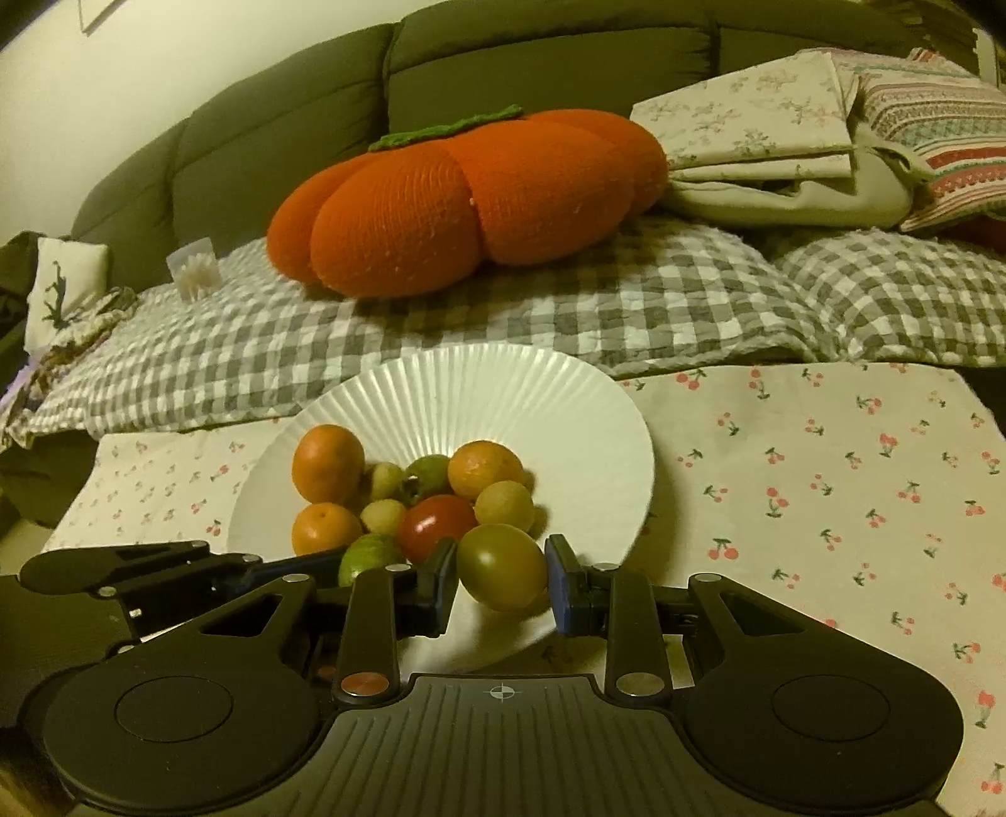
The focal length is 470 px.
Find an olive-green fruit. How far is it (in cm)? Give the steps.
Pixel: (424, 481)
Edge pixels: (401, 487), (446, 471)
Size in pixels = sqrt((446 - 401)^2 + (487 - 471)^2) = 48 px
Actual size ≈ 2.3 cm
Depth = focal length * actual size / size in pixels = 470 * 2.3 / 48 = 22.5 cm
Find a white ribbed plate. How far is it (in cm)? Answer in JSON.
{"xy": [571, 423], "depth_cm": 23.5}
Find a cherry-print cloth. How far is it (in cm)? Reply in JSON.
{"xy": [840, 489], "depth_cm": 19.3}
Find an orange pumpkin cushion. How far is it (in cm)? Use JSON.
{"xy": [400, 222], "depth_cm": 27.3}
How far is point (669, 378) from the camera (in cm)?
26.2
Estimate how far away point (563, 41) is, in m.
0.553
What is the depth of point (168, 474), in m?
0.330
